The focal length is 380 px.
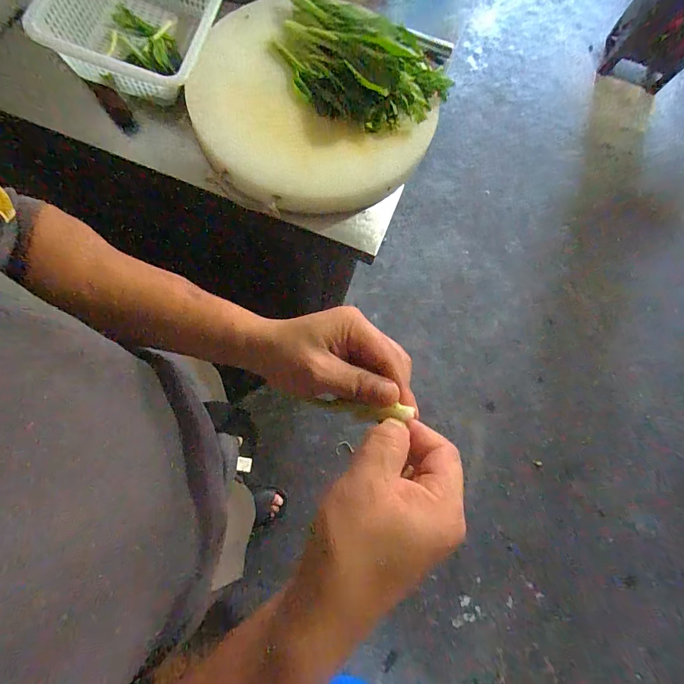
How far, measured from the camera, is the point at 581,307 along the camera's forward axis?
57.09 inches

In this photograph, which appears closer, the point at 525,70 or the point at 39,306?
the point at 39,306

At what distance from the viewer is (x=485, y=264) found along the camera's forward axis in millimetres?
1488

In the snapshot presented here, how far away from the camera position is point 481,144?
1.643 meters

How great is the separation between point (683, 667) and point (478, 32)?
8.466ft

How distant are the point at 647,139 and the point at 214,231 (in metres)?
2.093

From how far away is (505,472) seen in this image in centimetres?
134.5

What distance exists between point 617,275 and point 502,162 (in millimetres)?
658

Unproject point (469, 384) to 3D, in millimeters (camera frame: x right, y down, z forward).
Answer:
(463, 143, 1425)

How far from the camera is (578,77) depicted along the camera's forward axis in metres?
1.802

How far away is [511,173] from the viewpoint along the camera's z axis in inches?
63.72

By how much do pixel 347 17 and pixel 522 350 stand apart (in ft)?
3.916

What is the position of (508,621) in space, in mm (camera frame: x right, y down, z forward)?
(498, 823, 1238)

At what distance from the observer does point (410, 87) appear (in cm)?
54.9

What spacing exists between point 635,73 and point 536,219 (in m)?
1.002

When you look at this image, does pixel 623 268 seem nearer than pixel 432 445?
No

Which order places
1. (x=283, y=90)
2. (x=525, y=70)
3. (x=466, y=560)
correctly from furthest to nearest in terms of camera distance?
1. (x=525, y=70)
2. (x=466, y=560)
3. (x=283, y=90)

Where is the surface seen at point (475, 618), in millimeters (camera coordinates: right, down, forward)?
(401, 823, 1246)

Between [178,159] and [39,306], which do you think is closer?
[39,306]

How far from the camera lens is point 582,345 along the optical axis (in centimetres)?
139.8

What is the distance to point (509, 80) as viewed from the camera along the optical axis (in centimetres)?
174.1

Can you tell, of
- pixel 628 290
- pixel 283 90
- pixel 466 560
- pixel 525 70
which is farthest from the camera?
pixel 525 70

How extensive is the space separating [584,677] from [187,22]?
1922mm
